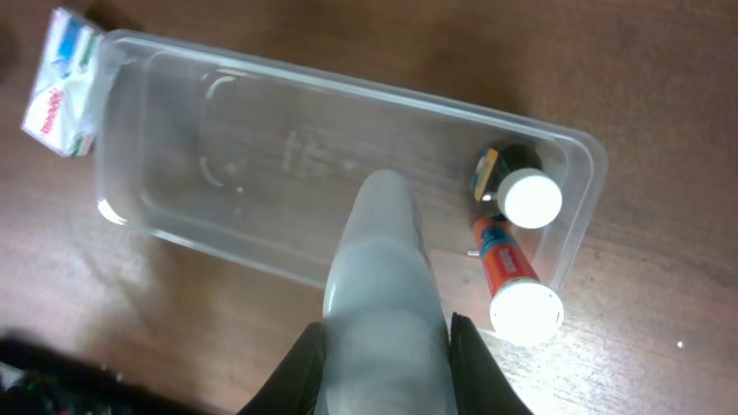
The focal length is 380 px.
point (284, 333) depth value (cm): 38.7
camera-to-point (20, 25) distance (cm): 36.2
depth reading for point (519, 50) (cm): 28.2
depth at point (680, 304) (cm): 30.3
camera depth of point (143, 91) (cm): 28.0
